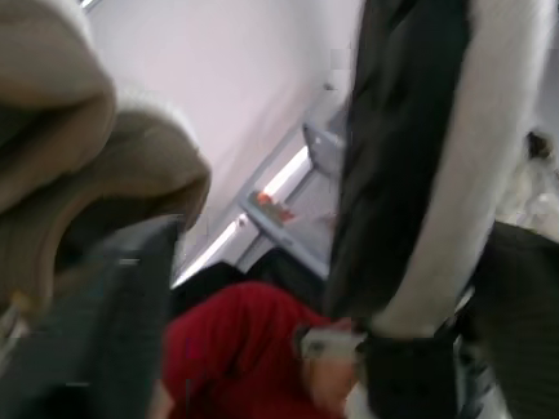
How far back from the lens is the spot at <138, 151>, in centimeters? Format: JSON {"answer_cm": 19.2}
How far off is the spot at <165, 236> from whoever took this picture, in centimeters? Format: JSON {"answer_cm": 9.7}
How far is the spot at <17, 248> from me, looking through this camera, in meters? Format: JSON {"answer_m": 0.181}
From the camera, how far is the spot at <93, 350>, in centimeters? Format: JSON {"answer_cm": 6.3}
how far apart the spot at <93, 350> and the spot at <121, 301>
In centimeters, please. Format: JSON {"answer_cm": 1.1}
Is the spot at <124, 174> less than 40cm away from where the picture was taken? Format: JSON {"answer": true}
